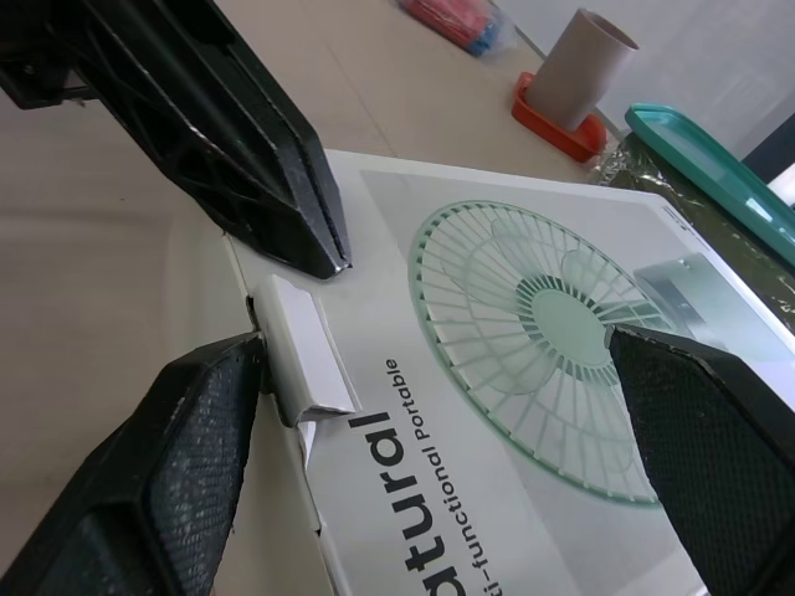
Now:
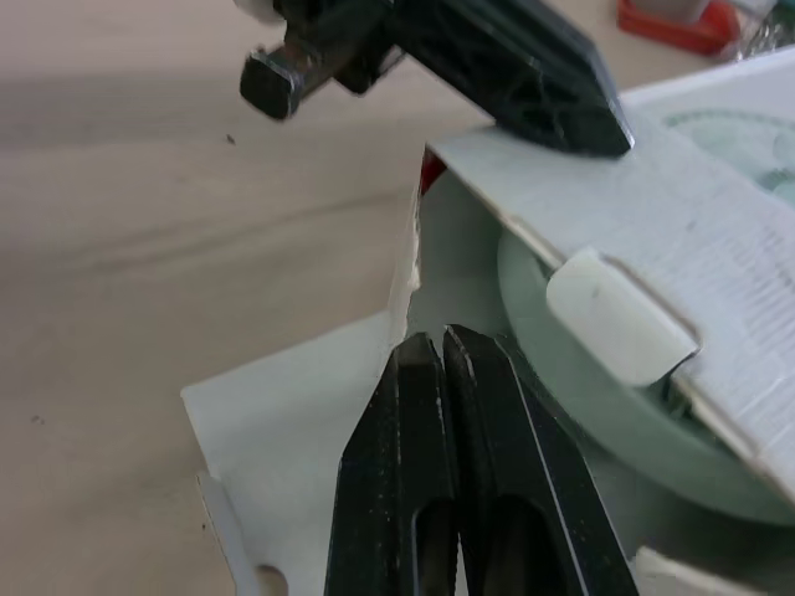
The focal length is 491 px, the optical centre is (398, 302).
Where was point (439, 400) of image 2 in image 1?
on the gripper
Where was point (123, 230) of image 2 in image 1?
out of view
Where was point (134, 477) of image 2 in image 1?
out of view
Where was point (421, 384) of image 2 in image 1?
on the gripper
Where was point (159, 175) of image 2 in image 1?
out of view
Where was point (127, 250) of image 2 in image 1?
out of view
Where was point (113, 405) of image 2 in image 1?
out of view
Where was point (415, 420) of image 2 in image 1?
on the gripper
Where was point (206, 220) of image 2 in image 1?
out of view
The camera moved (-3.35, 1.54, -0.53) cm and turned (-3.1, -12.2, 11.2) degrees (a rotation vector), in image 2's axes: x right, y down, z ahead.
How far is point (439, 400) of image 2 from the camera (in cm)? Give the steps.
Same point in image 1: it moves with the camera, so can't triangulate
Depth ≈ 6.9 cm
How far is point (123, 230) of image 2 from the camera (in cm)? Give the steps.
Same point in image 1: out of view, so can't triangulate
Depth ≈ 19.8 cm
